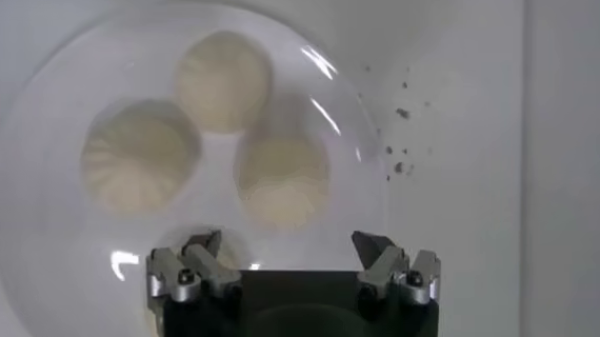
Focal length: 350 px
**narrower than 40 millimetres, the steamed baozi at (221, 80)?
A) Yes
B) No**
B)

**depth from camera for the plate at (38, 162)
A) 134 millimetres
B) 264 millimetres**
B)

